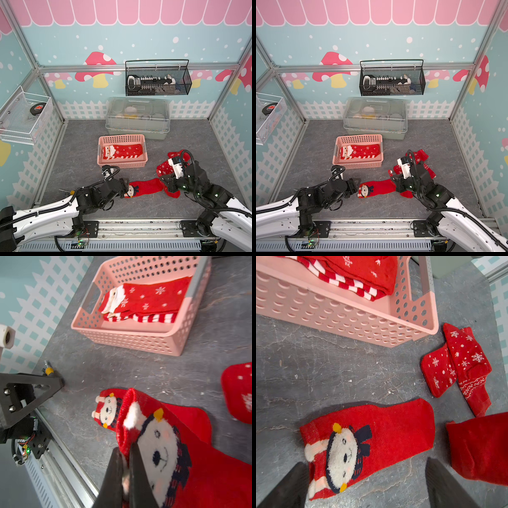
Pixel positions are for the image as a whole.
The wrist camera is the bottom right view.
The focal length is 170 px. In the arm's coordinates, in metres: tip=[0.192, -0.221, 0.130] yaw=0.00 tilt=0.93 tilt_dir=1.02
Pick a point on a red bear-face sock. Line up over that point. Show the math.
Red bear-face sock: pixel (373, 439)
Spot straight below the gripper: (310, 452)
Error right in the image: about 0.088 m
Error up in the image: about 0.008 m
Image right, in the arm's axes = (cos(yaw), sin(yaw)) = (cos(0.00), sin(0.00)) = (1.000, 0.000)
Image up, in the arm's axes = (-sin(yaw), cos(yaw)) = (0.000, 1.000)
Move = error right * image right + error up * image up = 0.088 * (1.000, 0.000) + 0.008 * (0.000, 1.000) = (0.088, 0.008) m
Target = tip + move = (0.192, -0.221) + (0.088, 0.008) = (0.280, -0.213) m
Length of the move = sqrt(0.088^2 + 0.008^2) = 0.088 m
Lined up already (within 0.02 m)? 0.088 >= 0.02, so no
